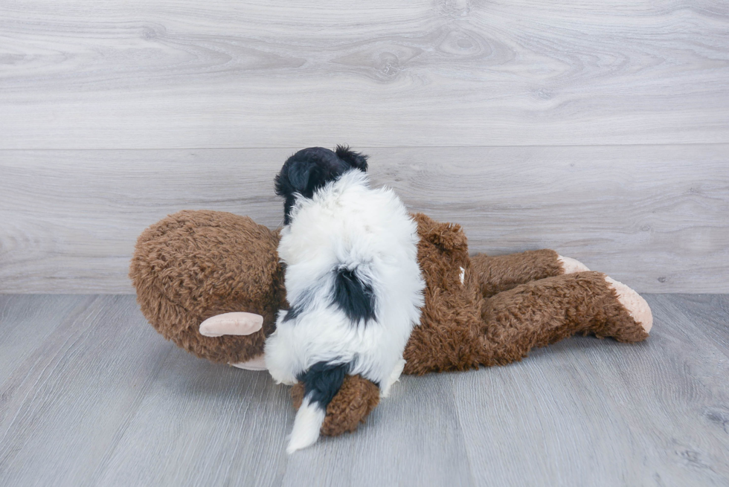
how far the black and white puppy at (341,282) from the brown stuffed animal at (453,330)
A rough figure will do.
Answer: 6 in
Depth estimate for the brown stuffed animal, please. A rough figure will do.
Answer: 28 in
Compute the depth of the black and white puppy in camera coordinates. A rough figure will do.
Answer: 25 in
